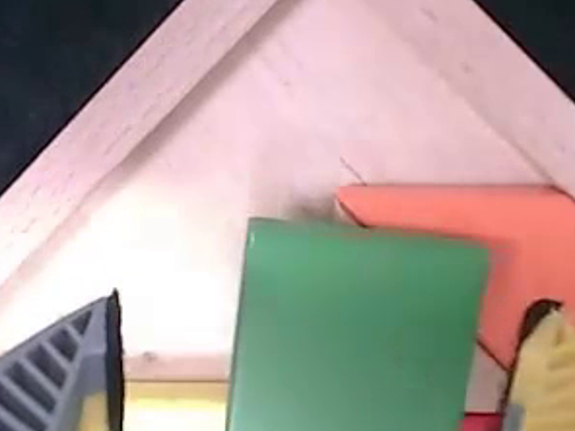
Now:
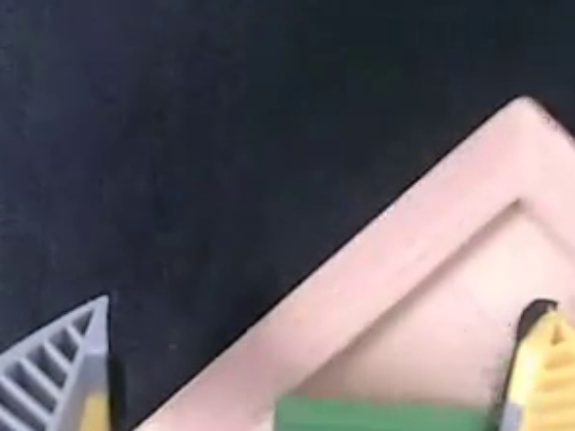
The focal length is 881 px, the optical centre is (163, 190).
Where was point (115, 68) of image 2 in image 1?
out of view
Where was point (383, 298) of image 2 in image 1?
[210, 58]
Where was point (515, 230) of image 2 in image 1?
out of view
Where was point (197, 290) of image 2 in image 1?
[42, 64]
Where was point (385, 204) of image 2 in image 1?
out of view
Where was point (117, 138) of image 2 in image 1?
out of view
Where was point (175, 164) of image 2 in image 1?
out of view
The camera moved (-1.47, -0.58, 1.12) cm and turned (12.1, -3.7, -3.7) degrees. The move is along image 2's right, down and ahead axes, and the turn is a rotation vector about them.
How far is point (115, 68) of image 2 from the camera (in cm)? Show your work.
Match in image 1: out of view, so can't triangulate
Depth: about 13.2 cm
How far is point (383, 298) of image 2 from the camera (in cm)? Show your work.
Match in image 1: (210, 58)
Lens distortion: small
With the camera's turn undone = (210, 58) rotated by (-12.1, 3.7, 3.7) degrees = (269, 250)
Shift in x = 269 - 383 = -114 px
Pixels from centre = 269 - 163 = 106 px
Depth = (focal length * move right - pixels from centre * move ahead) / shift = (881 * (-1.47) - 106 * 1.12) / (-114) = (-1295.07 - 118.72) / (-114) = -1413.79 / (-114) = 12.4 cm
